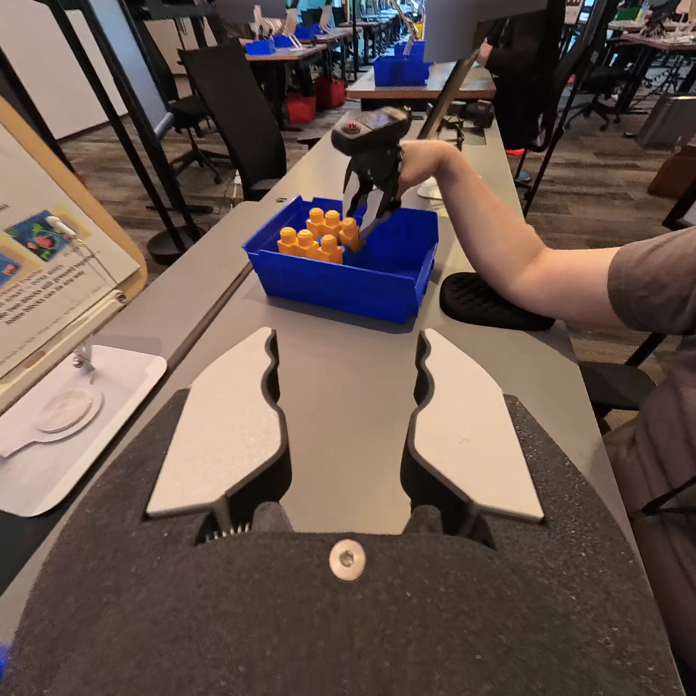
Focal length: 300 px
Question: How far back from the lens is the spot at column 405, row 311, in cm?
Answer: 47.2 centimeters

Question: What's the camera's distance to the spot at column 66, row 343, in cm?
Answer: 29.5 centimeters

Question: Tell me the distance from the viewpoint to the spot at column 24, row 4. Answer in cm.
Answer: 332.4 centimeters

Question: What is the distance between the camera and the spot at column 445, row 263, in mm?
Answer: 620 millimeters

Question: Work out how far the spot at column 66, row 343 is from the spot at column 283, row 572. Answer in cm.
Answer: 36.4 centimeters

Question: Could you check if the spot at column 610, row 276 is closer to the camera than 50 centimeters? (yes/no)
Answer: Yes

